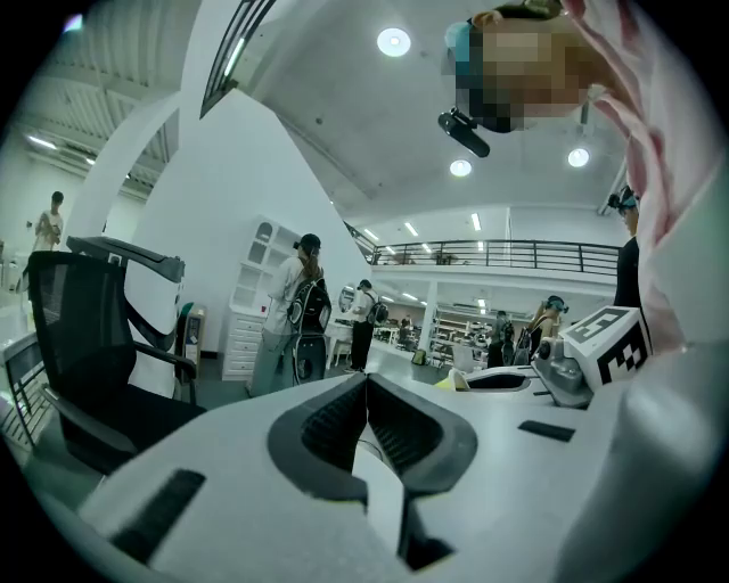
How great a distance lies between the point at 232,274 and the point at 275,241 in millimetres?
671

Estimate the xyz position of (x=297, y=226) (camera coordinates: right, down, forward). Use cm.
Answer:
(-98.5, -96.0, 237.5)

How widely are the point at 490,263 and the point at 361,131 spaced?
17.397 feet

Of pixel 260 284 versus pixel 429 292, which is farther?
pixel 429 292

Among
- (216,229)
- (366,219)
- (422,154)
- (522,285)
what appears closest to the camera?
(216,229)

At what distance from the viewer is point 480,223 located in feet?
18.070

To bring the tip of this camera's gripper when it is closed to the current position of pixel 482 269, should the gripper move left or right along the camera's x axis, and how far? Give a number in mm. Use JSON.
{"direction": "right", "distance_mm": 2843}

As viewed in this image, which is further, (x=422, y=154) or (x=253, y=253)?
(x=422, y=154)

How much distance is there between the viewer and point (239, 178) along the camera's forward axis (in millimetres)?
1648

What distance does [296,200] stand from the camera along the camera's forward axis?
2.308 m

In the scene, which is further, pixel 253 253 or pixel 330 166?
pixel 330 166

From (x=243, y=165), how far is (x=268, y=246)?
115.8 centimetres

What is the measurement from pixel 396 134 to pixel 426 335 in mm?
5691

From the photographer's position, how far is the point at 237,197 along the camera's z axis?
1683 millimetres

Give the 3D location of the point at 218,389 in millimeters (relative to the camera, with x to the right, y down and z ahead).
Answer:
(-1338, 914, 1160)

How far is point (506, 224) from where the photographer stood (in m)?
4.897

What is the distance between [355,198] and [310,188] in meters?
4.575

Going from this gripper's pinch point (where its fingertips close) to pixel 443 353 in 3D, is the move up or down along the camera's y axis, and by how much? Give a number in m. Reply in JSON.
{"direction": "down", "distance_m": 1.637}

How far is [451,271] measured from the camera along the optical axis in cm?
412.7

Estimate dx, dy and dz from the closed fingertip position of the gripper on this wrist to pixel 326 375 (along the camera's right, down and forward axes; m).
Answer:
(-0.564, 1.191, 2.234)

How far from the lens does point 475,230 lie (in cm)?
587.7

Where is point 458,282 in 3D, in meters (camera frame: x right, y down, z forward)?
(2.429, -0.196, 4.116)

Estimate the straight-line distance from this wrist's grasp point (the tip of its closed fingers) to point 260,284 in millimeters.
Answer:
2246

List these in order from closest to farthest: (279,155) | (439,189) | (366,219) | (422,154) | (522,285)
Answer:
(279,155) < (522,285) < (422,154) < (439,189) < (366,219)

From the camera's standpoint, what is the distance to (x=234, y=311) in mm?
1424

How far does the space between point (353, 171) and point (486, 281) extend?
5655mm

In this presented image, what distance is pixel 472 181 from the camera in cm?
430.8
